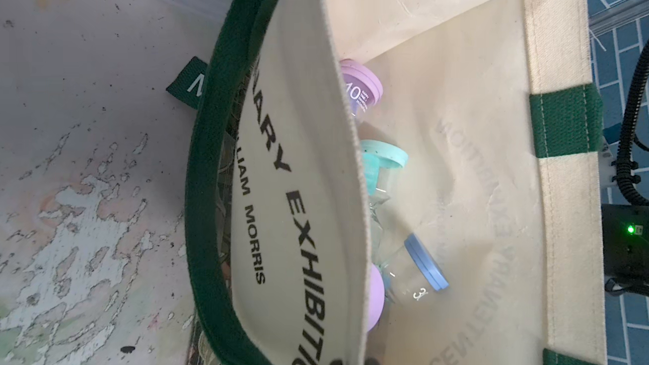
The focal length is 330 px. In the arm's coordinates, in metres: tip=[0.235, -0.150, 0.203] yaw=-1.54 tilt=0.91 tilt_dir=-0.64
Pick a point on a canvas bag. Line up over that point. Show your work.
Canvas bag: pixel (481, 88)
Going straight down, the gripper lands at: (193, 279)
Gap right in the picture ≈ 0.141 m
Gap up in the picture ≈ 0.125 m
Picture right, in the arm's axes = (cos(yaw), sin(yaw)) = (cos(-1.54), sin(-1.54)) = (0.031, -1.000)
Picture up, in the arm's axes = (-sin(yaw), cos(yaw)) = (1.000, 0.031)
Move = gap right * picture right + gap up * picture up = 0.141 * (0.031, -1.000) + 0.125 * (1.000, 0.031) = (0.129, -0.137) m
New position = tip + move = (0.235, -0.150) + (0.129, -0.137) = (0.364, -0.287) m
Length of the move = sqrt(0.129^2 + (-0.137)^2) = 0.188 m
Lined up to begin with (within 0.02 m)? 0.188 >= 0.02, so no
